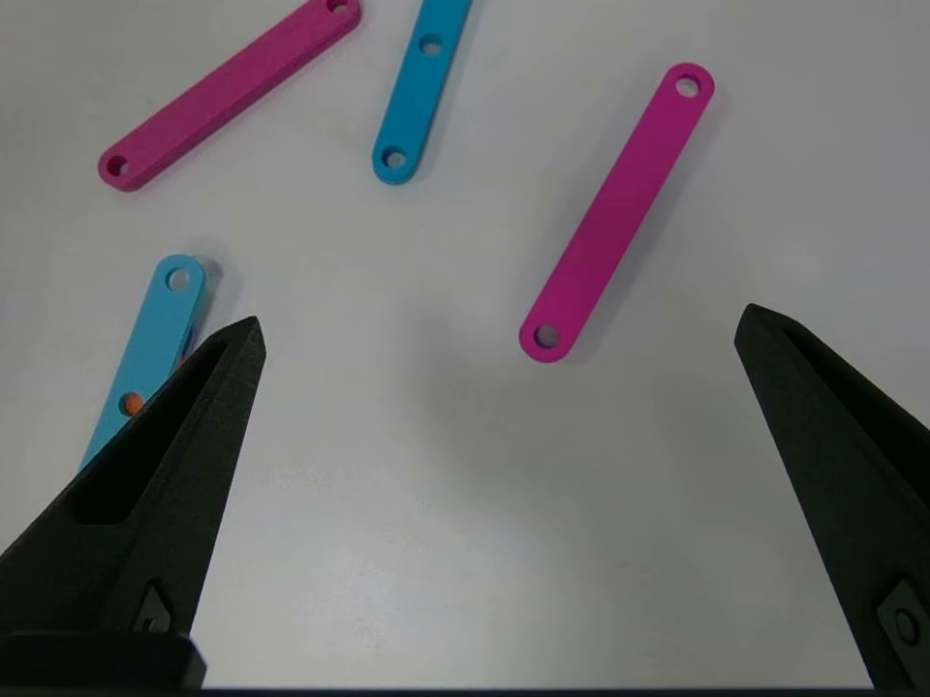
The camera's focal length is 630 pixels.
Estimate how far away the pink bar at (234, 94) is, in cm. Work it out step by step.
Actual size ≈ 2.0 cm
Edges: (216, 69), (245, 109)
Size in pixels = √((245 − 216)² + (109 − 69)²) = 49 px
Depth = focal length × actual size ÷ size in pixels = 630 × 2.0 ÷ 49 = 25.7 cm
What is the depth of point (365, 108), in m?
0.259
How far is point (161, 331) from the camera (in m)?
0.237
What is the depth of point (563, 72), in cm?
25.7
